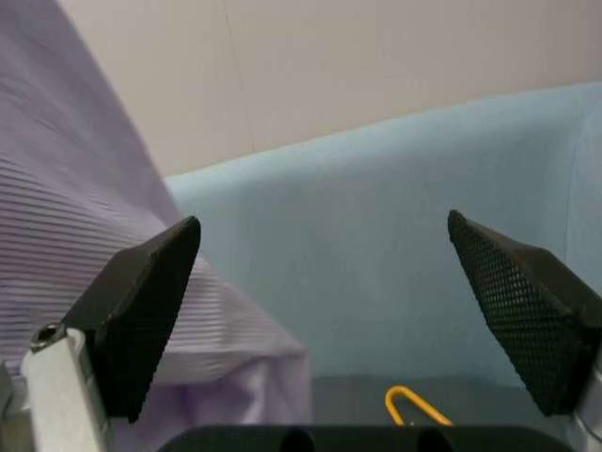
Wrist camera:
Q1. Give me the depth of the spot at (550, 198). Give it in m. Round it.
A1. 0.47

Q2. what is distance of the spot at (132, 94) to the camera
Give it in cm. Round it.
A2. 72

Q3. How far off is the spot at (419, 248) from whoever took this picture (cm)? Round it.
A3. 55

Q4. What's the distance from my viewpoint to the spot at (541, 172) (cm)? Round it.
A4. 47

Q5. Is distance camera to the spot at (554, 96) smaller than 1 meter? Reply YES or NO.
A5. YES.

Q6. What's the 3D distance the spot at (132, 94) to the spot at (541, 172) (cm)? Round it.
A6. 83

